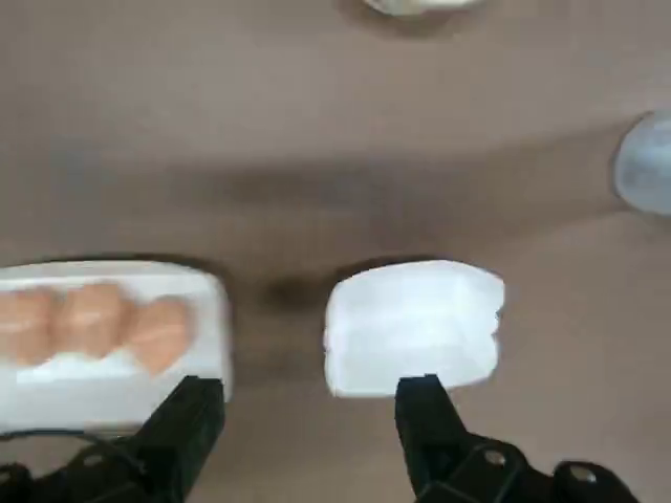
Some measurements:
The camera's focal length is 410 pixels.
### distance camera the point at (532, 31)
In cm, please. Tell me briefly.
About 30.3 centimeters.

### distance camera the point at (408, 247)
In cm, please. Tell me briefly.
About 33.6 centimeters.

### distance camera the point at (624, 195)
In cm, please. Tell me briefly.
About 35.8 centimeters.

### distance camera the point at (571, 309)
In cm, please. Tell me briefly.
About 38.5 centimeters.

### distance camera the point at (624, 27)
In cm, please. Tell me briefly.
About 31.4 centimeters.

### distance camera the point at (405, 347)
In cm, please. Tell me briefly.
About 33.8 centimeters.

